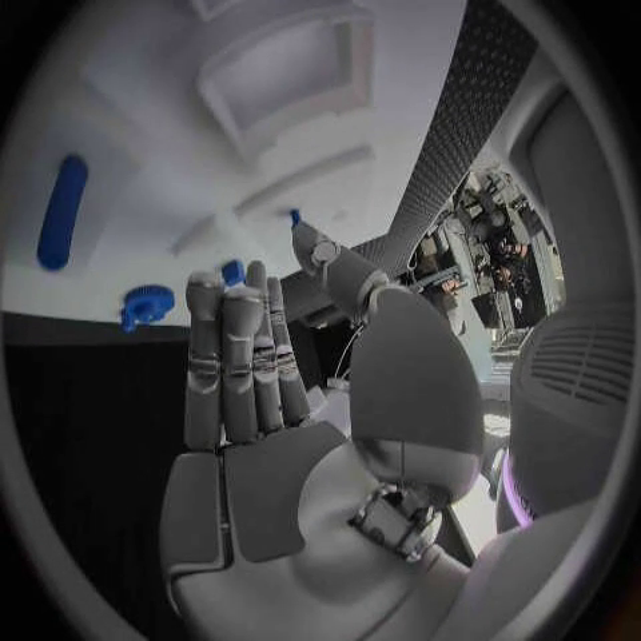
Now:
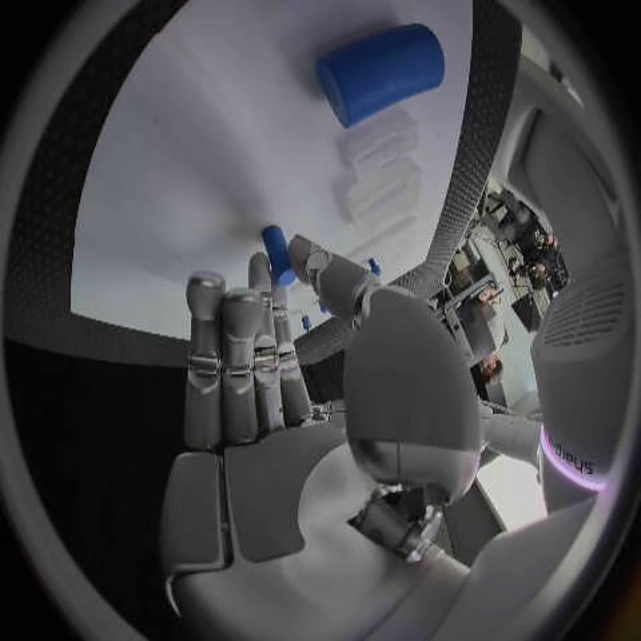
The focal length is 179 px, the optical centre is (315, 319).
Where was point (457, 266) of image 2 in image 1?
[424, 251]
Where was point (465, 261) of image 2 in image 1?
[432, 247]
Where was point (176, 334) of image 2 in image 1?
[60, 314]
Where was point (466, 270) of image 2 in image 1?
[433, 257]
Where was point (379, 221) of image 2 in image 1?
[302, 139]
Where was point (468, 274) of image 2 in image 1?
[433, 261]
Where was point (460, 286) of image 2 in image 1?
[423, 271]
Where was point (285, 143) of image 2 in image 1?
out of view
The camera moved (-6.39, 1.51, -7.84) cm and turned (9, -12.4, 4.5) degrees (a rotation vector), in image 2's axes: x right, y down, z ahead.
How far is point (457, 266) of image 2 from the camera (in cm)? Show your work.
Match in image 1: (424, 251)
Lens distortion: too large to triangulate
Depth by eye ≈ 115.3 cm
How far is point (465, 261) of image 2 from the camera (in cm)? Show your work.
Match in image 1: (432, 247)
Lens distortion: too large to triangulate
Depth by eye ≈ 112.3 cm
